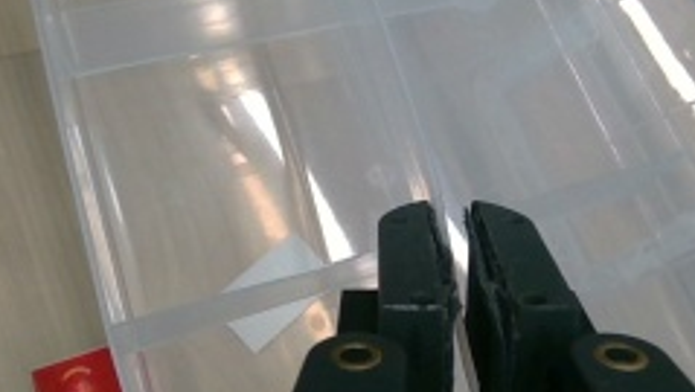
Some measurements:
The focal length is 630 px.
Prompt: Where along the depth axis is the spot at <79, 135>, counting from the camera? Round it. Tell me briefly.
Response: It's about 30 cm away.

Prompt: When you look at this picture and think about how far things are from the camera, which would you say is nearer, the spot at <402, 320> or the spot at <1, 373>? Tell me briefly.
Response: That would be the spot at <402, 320>.

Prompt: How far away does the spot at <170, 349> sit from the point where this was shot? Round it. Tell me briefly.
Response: The spot at <170, 349> sits about 27 cm away.

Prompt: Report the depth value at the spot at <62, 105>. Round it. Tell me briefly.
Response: About 31 cm from the camera.

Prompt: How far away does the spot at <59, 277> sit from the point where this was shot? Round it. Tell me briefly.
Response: Around 29 cm.

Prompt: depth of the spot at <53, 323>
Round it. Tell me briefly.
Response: It's 28 cm away.

